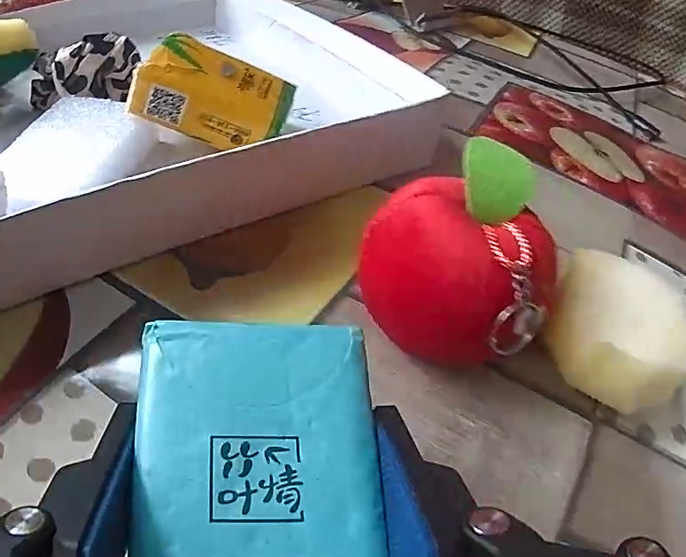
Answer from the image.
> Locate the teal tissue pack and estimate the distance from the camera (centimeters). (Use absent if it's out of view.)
[260, 491], 9cm
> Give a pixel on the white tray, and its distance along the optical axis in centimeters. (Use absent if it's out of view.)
[88, 243], 17cm
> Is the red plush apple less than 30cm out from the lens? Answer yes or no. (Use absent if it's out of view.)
yes
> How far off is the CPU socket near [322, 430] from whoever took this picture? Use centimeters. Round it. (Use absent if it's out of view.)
absent
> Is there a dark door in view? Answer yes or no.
no
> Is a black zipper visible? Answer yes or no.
no
